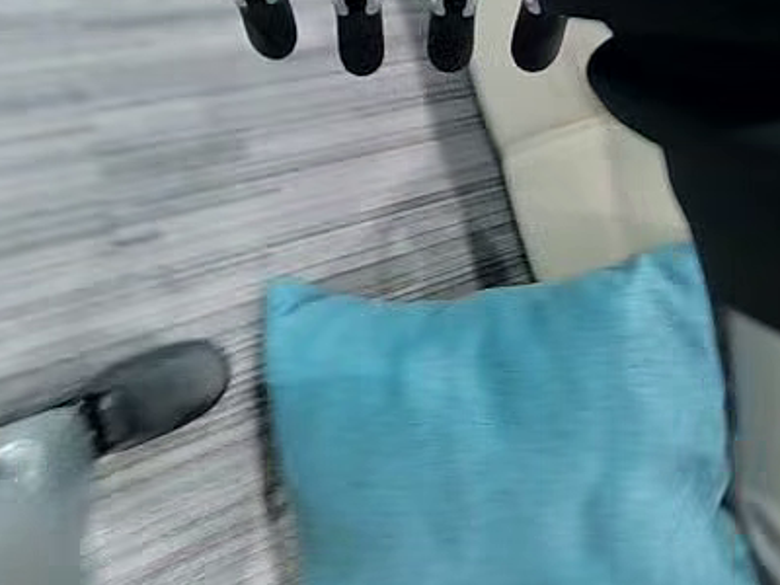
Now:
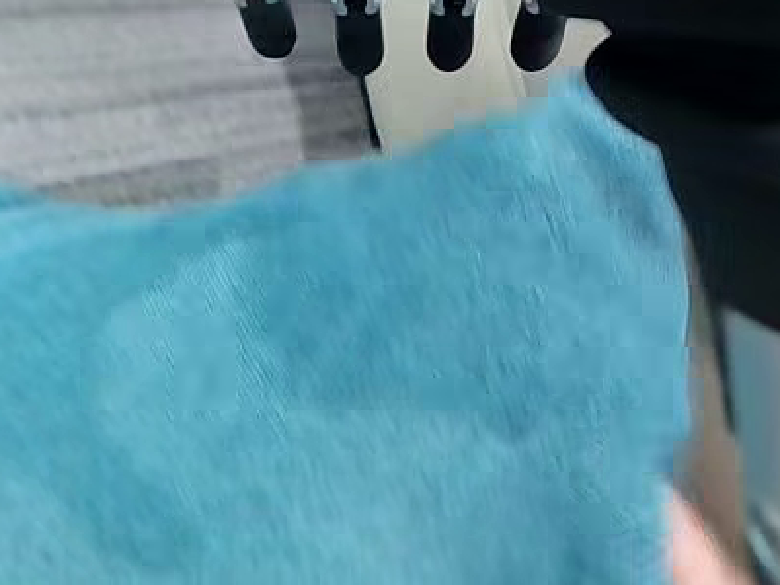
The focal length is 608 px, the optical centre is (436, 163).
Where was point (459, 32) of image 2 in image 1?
on the gripper
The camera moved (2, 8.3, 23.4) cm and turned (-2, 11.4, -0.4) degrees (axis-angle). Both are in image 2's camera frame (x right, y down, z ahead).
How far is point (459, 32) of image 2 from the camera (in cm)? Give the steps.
Match in image 1: it moves with the camera, so can't triangulate
Depth: about 18.6 cm
